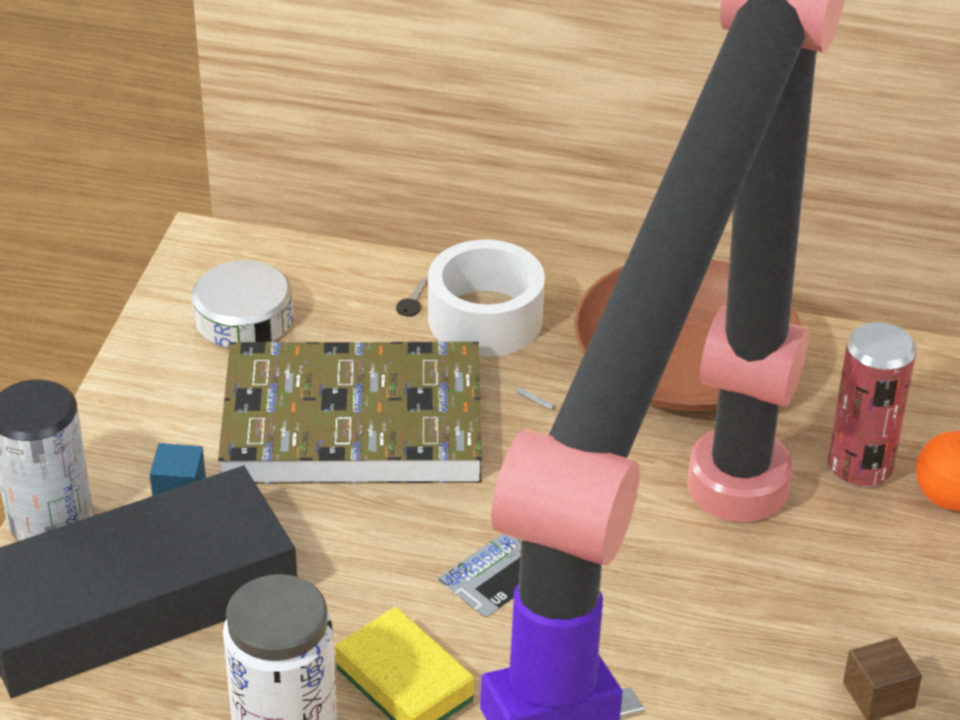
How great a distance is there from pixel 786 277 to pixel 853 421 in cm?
19.1

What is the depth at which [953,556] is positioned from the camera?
168.7 centimetres

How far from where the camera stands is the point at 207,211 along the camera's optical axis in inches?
133.27

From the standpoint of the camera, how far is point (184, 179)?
3446 millimetres

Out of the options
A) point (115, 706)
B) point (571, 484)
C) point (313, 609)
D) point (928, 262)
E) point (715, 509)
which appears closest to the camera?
point (571, 484)

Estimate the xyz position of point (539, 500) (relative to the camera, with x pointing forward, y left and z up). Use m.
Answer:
(1.202, -0.033, -0.077)

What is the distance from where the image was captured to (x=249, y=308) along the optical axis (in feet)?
6.045

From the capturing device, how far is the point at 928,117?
1874 mm

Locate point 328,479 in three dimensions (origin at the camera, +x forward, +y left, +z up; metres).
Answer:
(1.736, 0.120, -0.095)

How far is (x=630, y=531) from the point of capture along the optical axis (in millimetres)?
1702

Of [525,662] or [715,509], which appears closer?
[525,662]

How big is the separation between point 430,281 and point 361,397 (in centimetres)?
13.5

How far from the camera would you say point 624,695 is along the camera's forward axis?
1.339m

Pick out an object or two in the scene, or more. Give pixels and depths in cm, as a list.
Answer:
- book (353, 412): 176.1 cm
- block (882, 679): 154.4 cm

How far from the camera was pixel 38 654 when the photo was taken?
1554 millimetres

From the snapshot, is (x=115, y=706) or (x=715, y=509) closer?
(x=115, y=706)

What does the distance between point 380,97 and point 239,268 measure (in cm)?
23.0

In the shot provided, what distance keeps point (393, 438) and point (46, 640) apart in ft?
1.094
